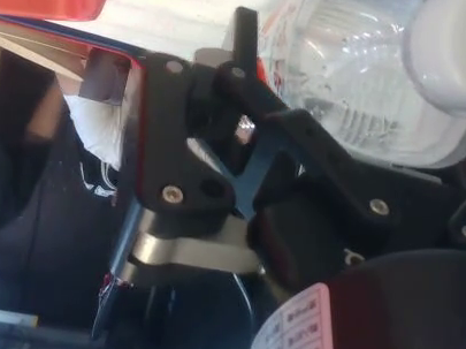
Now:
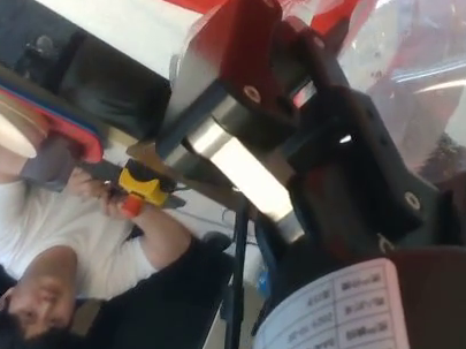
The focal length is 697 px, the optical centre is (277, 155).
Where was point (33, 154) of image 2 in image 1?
[80, 78]
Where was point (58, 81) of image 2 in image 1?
out of view
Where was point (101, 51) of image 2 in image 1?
out of view
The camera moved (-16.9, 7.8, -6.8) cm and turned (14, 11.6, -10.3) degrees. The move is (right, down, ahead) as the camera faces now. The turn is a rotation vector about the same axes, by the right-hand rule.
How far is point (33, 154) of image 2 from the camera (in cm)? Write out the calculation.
In image 1: (80, 78)
Lens distortion: small
Corrected for the turn = (80, 78) rotated by (-14, -11.6, 10.3) degrees = (-80, 199)
Disparity in x = -80 − 33 = -113 px
Pixels from centre = -80 − 277 = -357 px
Depth = (focal length × move right − pixels from centre × move ahead) ÷ disparity = (697 × (-16.9) − (-357) × (-6.8)) ÷ (-113) = (-11779.3 − 2427.6) ÷ (-113) = -14206.9 ÷ (-113) = 125.7 cm
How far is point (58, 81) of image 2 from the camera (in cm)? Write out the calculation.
In image 1: out of view, so can't triangulate
Depth ≈ 184.9 cm
